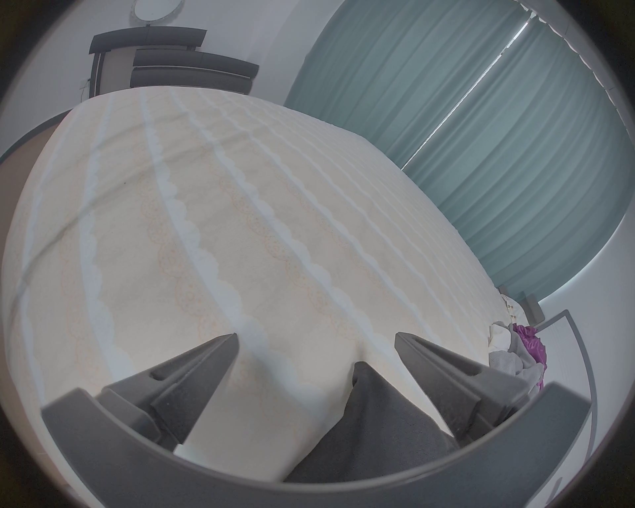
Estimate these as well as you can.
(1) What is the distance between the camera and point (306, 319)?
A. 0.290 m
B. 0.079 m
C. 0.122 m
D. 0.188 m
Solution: C. 0.122 m
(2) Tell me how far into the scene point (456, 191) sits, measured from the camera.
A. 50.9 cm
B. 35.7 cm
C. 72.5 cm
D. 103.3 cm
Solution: D. 103.3 cm
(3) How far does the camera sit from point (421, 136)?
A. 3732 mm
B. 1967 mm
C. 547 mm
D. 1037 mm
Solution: D. 1037 mm
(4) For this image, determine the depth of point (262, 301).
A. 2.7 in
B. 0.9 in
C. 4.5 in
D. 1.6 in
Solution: C. 4.5 in
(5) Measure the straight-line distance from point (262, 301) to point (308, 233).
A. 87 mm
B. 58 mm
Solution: A. 87 mm
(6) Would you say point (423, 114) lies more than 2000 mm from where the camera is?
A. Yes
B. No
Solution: B. No
